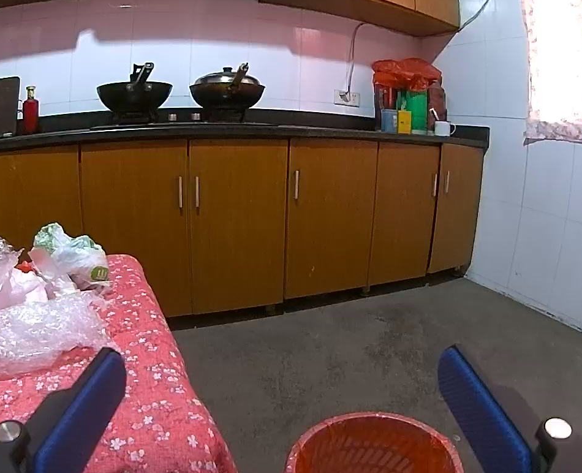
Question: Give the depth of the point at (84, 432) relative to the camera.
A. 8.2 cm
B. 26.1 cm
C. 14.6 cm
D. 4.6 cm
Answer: A

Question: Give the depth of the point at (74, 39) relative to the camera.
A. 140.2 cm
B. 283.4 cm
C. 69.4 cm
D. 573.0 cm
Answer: A

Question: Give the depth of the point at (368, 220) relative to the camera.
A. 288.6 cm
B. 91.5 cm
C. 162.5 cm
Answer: C

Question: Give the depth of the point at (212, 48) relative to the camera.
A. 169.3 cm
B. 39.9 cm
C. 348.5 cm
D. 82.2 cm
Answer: A

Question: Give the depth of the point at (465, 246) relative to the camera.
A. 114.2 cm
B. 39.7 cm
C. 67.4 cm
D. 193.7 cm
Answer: D

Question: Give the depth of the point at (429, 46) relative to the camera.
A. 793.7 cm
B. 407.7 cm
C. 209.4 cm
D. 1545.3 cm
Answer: C

